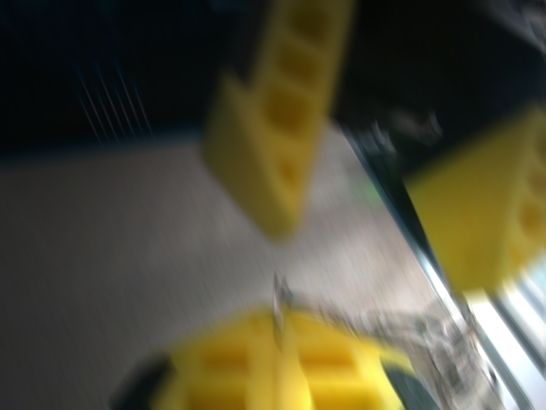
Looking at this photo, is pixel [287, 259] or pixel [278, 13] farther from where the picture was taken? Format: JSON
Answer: {"value": "pixel [287, 259]"}
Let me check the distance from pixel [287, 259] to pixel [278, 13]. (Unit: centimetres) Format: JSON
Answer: {"value_cm": 30.1}
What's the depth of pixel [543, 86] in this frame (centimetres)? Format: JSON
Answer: {"value_cm": 10.0}
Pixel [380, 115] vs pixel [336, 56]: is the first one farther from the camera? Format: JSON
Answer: {"value": true}
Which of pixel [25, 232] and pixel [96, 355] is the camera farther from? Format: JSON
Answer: {"value": "pixel [25, 232]"}
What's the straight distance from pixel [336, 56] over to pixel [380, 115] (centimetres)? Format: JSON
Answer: {"value_cm": 6.9}
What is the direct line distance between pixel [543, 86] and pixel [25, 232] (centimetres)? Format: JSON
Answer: {"value_cm": 55.4}
